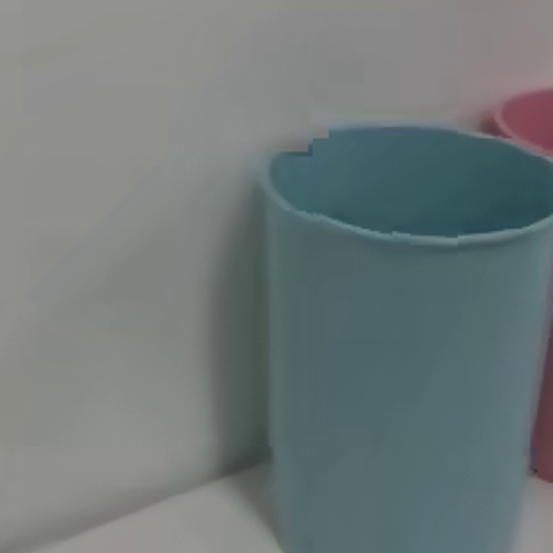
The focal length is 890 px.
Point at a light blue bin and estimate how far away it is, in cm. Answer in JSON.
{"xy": [411, 316], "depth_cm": 40.3}
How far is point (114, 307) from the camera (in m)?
0.49
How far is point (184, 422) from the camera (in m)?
0.54
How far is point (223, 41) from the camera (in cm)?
47.5
